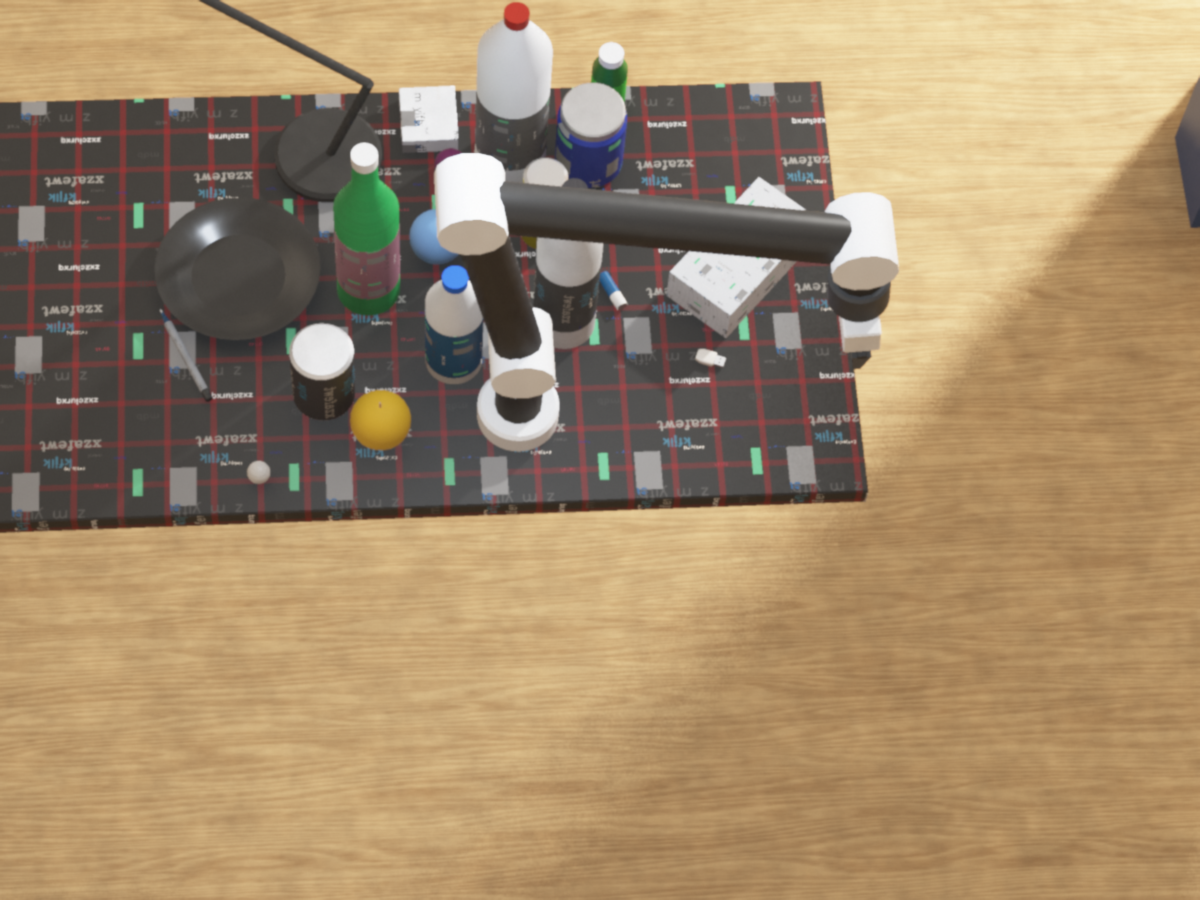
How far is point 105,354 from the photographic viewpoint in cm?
366.9

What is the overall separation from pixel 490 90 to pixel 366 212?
0.753 feet

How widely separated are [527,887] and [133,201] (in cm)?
115.1

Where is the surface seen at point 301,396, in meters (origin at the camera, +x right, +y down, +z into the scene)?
(-0.349, -0.062, 3.603)

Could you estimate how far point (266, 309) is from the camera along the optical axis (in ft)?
12.144

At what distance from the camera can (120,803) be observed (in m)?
4.315

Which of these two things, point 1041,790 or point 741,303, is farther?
point 1041,790

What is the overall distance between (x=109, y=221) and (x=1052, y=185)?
5.638 feet

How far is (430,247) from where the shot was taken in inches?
145.57

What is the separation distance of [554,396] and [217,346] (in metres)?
0.410

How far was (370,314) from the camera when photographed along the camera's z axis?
12.167 feet

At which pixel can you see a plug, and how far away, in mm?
(710,358), 3699 mm

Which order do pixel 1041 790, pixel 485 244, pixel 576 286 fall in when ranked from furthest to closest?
pixel 1041 790 > pixel 576 286 > pixel 485 244

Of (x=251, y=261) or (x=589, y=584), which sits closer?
(x=251, y=261)

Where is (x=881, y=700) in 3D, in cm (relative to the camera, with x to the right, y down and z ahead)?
(40.6, 36.1, 444.4)

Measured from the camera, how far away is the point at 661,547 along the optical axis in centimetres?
453.7

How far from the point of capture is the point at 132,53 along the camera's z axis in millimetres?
4881

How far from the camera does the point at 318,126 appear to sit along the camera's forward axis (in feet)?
12.492

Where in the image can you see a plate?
[237,268]
